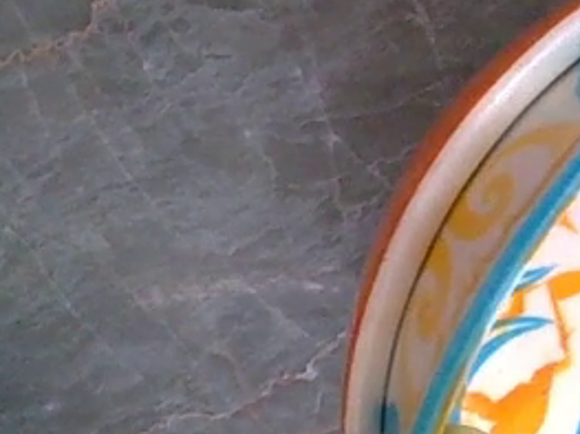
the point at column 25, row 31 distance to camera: 14.5 centimeters
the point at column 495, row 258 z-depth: 7.3 centimeters
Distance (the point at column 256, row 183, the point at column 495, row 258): 8.8 centimeters
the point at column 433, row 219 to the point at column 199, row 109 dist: 7.4 centimeters
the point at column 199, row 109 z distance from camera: 15.1 centimeters
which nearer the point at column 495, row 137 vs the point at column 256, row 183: the point at column 495, row 137
